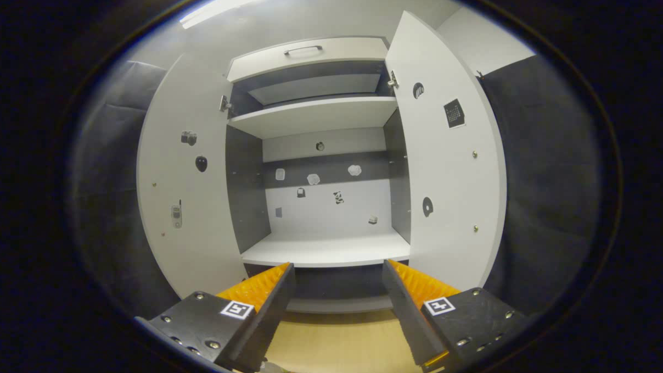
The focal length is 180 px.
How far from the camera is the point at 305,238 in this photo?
616 mm

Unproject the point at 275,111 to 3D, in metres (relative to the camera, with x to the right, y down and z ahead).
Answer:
(-0.143, -0.217, 0.398)

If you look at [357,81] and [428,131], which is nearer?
[428,131]

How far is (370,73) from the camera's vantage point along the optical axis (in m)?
0.444

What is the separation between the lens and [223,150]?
384 millimetres

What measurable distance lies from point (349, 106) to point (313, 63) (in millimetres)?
192

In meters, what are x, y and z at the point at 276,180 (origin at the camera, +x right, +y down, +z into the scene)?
(-0.215, -0.027, 0.661)

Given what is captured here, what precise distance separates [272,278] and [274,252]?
41.6 centimetres

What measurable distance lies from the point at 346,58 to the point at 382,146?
15.11 inches

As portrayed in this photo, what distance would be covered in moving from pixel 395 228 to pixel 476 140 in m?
0.506

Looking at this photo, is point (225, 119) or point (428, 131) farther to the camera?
point (225, 119)

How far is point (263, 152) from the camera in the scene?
2.150ft

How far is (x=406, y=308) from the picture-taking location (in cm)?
7.2

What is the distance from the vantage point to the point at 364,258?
42.8cm

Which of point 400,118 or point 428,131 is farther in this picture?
point 400,118

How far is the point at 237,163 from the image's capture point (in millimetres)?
465

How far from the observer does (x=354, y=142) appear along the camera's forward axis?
634 millimetres
